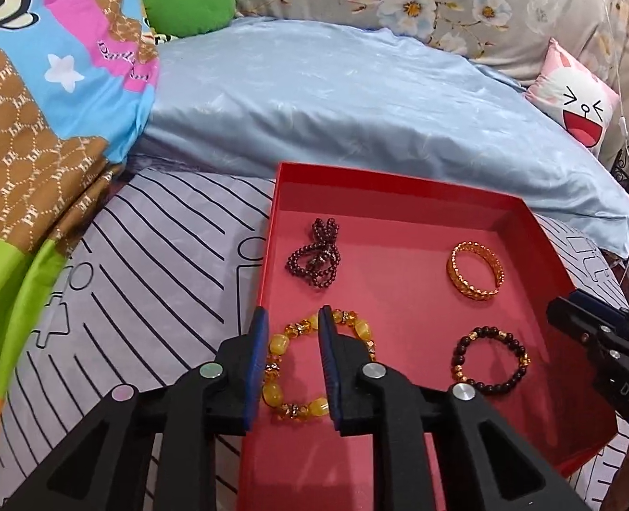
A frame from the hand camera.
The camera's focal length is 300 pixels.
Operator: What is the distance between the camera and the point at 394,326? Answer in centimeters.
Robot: Approx. 19.1 cm.
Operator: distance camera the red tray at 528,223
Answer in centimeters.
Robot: Approx. 22.8 cm.
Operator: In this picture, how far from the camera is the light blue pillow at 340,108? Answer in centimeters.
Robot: Approx. 32.8 cm.
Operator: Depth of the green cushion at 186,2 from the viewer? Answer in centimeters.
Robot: Approx. 54.6 cm.
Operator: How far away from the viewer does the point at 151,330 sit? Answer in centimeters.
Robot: Approx. 16.2 cm.
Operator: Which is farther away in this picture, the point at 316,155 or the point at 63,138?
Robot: The point at 316,155.
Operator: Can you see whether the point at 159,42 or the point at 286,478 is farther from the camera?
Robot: The point at 159,42.
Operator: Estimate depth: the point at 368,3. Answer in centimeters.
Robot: Approx. 72.9 cm.
